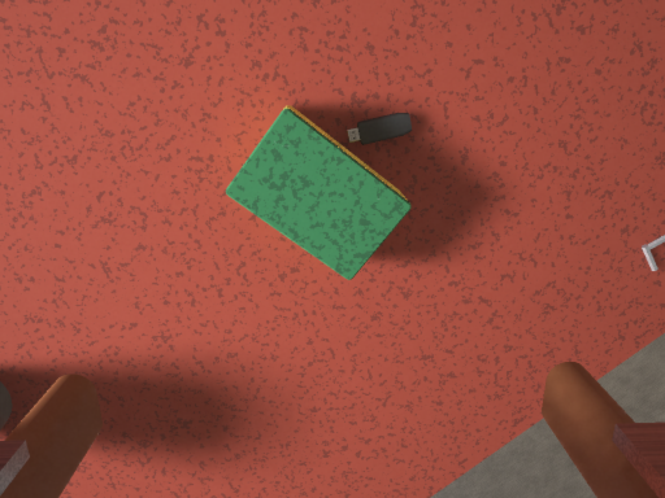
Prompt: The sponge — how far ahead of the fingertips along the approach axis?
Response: The approach-axis offset between the TCP and the sponge is 7.8 in.

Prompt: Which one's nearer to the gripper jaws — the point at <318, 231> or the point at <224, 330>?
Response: Of the point at <224, 330> and the point at <318, 231>, the fingertips are closer to the point at <318, 231>.

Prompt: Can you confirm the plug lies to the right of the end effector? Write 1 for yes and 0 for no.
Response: 1

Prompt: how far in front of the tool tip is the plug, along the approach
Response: Moving straight along its axis, the tool tip reaches the level of the plug after 9.0 in.

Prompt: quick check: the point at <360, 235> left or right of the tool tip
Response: Measured against the claw, the point at <360, 235> lies right.

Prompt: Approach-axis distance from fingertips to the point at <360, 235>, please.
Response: Along the tool axis, the point at <360, 235> sits beyond the tool tip by 7.8 in.

